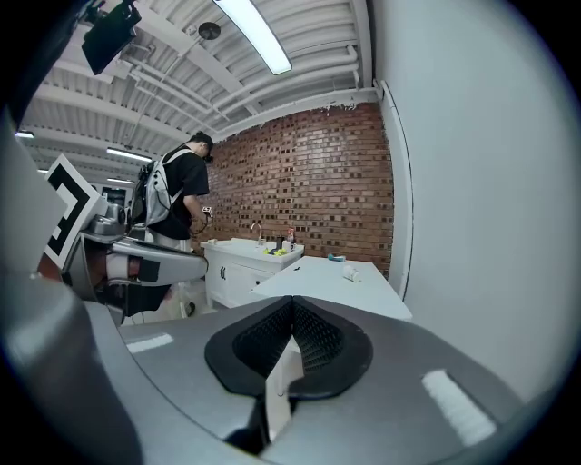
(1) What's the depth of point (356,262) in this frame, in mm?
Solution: Approx. 1024 millimeters
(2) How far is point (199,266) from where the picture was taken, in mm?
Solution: Approx. 132 millimeters
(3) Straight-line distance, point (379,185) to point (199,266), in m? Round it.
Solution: Approx. 1.40 meters
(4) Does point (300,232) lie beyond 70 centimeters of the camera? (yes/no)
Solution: Yes
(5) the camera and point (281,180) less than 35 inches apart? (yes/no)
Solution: No
